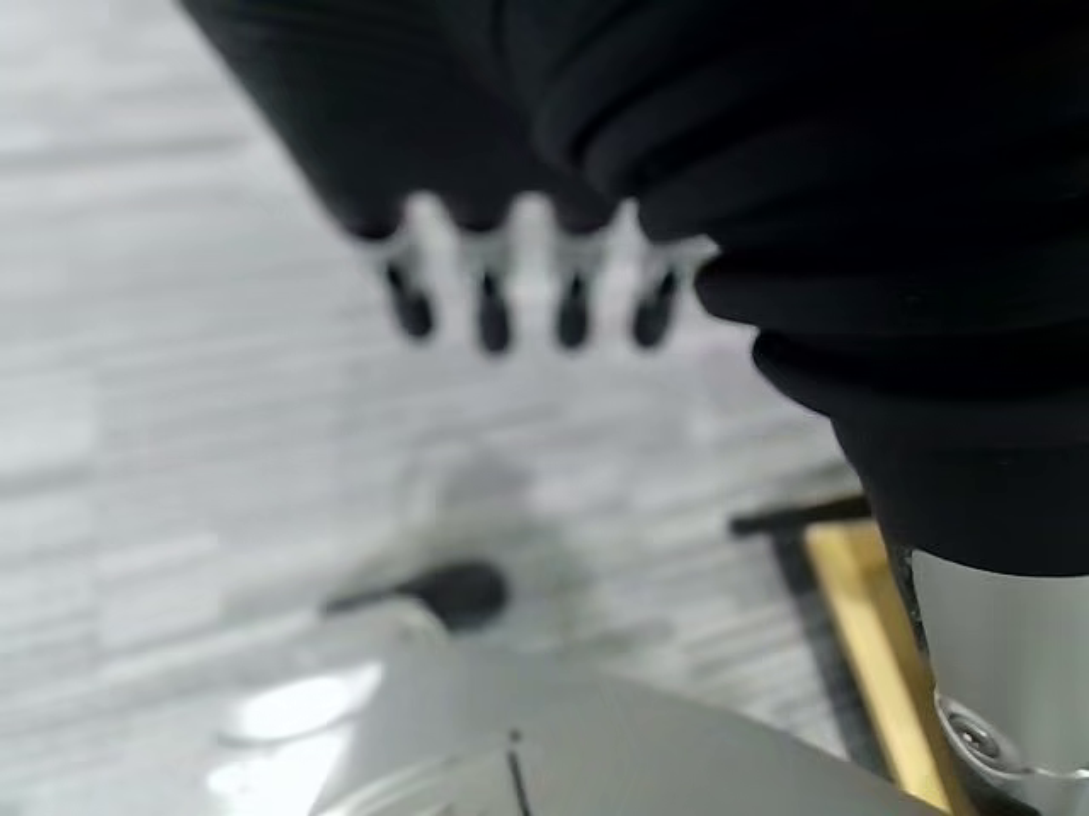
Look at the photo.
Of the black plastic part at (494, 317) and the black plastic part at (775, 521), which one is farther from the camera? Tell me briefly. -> That would be the black plastic part at (775, 521).
